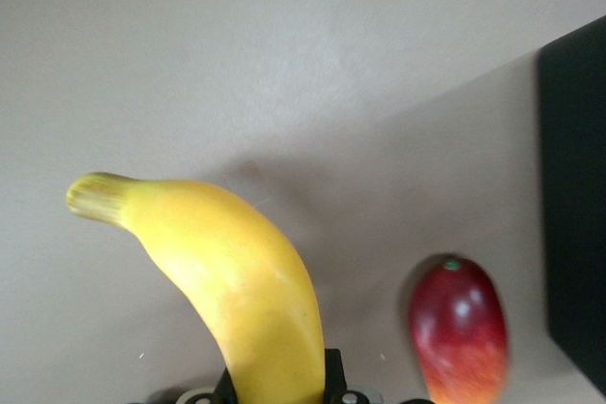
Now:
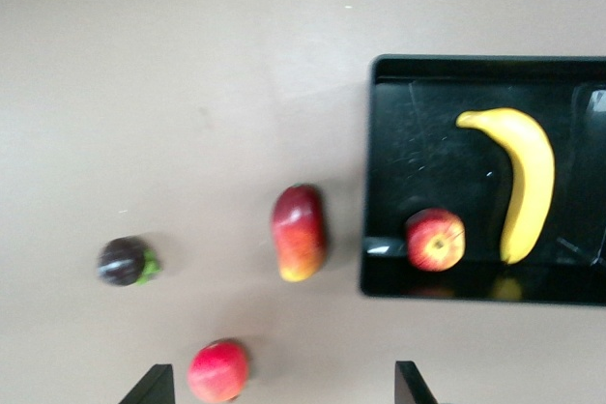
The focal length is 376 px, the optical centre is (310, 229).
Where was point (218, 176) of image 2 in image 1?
hidden
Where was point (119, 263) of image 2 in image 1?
out of view
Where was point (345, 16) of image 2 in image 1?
out of view
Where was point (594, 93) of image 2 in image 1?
out of view
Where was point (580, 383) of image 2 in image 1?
out of view
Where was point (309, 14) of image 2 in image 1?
out of view
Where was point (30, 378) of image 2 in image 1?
out of view
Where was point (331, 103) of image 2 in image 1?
[472, 108]
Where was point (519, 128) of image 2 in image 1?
out of view
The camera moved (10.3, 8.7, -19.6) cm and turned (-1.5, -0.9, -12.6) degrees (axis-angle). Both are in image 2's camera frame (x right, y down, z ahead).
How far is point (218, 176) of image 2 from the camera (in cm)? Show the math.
Same point in image 1: hidden, so can't triangulate
Depth by eye ≈ 47.7 cm
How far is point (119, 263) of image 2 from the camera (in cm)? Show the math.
Same point in image 1: out of view, so can't triangulate
Depth by eye ≈ 46.6 cm
